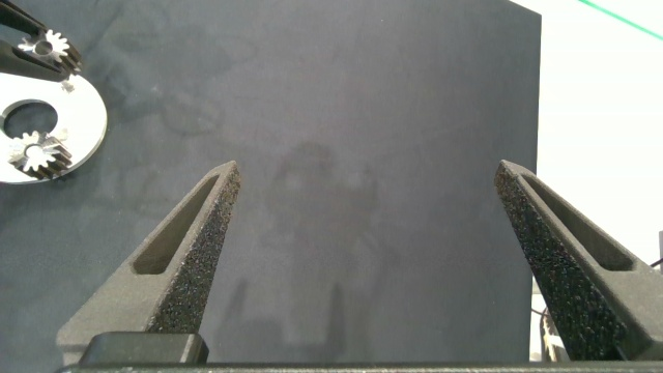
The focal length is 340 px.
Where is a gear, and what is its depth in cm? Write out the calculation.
Pixel: (39, 159)
Edge pixels: (32, 176), (49, 135)
Size in the image = √((49 − 32)² + (176 − 135)²) = 44 px
Physical size ≈ 4.3 cm
Distance = focal length × physical size / size in the image = 340 × 4.3 / 44 = 33.2 cm
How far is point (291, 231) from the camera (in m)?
0.38
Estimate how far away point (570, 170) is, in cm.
50.9
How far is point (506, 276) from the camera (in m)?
0.43
